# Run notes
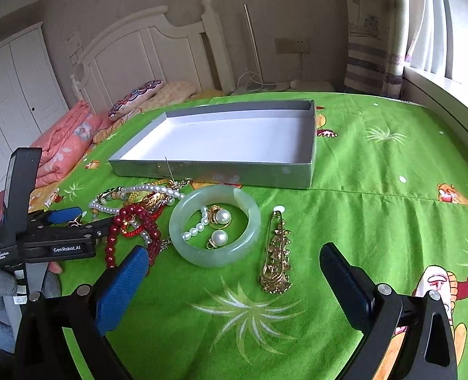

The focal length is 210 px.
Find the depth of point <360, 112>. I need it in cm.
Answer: 29.1 centimetres.
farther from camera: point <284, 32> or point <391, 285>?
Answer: Point <284, 32>.
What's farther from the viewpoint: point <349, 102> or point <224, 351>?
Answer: Point <349, 102>.
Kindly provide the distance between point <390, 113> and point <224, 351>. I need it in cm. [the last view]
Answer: 41.9 centimetres.
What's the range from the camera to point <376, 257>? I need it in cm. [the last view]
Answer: 12.2 centimetres.
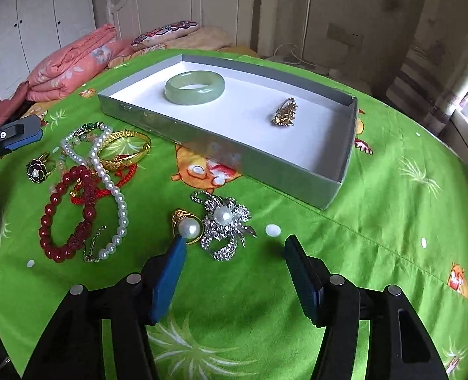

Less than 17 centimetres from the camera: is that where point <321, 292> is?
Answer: Yes.
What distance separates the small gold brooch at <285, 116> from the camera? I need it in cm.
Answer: 20.5 centimetres.
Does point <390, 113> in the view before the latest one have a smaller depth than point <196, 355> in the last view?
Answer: No.
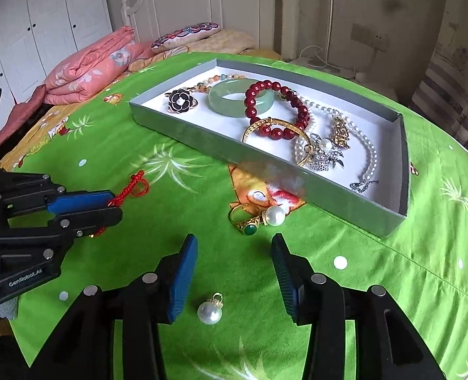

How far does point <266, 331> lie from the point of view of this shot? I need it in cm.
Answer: 9.6 centimetres.
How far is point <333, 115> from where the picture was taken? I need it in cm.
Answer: 20.3 centimetres.
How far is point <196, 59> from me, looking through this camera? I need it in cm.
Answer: 38.7 centimetres.
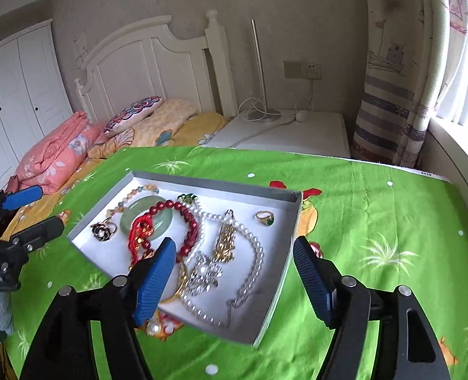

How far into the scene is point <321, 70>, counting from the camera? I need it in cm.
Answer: 74.7 centimetres.
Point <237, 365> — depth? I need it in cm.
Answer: 12.3 centimetres.
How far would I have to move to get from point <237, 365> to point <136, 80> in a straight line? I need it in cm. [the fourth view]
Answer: 144.6 centimetres.
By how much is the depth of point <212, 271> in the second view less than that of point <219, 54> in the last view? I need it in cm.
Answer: 70.8 centimetres.
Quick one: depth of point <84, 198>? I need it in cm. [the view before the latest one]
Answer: 13.0 centimetres.
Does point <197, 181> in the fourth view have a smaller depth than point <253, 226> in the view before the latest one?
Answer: No.
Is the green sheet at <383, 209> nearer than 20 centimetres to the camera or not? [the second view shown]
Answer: Yes.
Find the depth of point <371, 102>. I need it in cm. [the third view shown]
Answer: 19.7 centimetres.
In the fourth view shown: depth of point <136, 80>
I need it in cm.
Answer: 108.9 centimetres.
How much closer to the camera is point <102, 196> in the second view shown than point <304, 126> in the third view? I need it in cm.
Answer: 4.6 centimetres.
